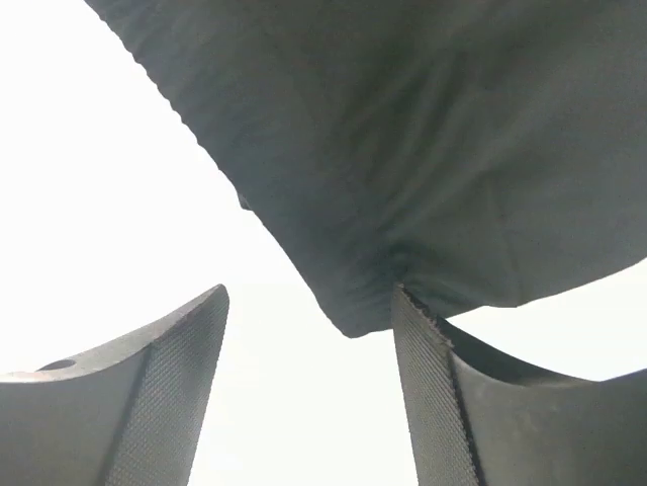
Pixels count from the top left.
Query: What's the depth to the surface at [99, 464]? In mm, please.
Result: about 68 mm
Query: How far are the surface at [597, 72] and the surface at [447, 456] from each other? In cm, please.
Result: about 14.2 cm
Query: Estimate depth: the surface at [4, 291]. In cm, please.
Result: about 19.4 cm
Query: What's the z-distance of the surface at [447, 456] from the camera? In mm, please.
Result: about 80 mm
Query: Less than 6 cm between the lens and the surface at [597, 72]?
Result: no
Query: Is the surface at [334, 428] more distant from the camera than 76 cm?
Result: no
